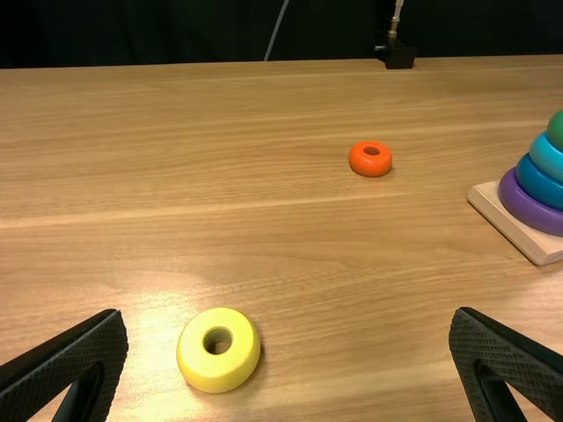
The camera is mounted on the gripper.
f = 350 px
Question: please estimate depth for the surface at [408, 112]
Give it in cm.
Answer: approx. 45.2 cm

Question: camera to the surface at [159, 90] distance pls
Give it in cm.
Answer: approx. 48.0 cm

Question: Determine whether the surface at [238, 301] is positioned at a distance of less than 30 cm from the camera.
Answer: yes

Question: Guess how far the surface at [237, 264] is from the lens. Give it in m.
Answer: approx. 0.262 m

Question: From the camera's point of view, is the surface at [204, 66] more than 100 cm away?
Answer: no

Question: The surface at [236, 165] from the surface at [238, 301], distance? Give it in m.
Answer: approx. 0.161 m

